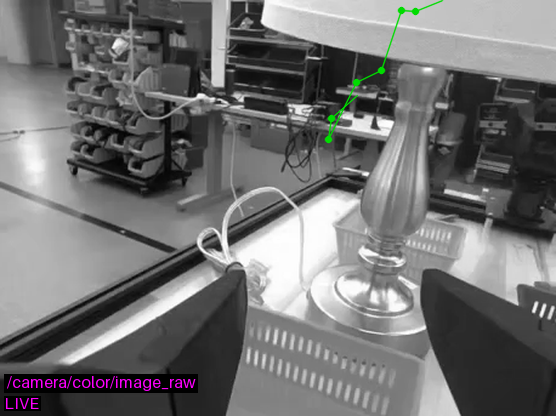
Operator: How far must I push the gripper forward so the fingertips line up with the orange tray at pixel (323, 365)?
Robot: 14.4 centimetres
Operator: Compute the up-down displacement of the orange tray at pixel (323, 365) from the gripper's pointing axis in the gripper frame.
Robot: down by 14.7 centimetres
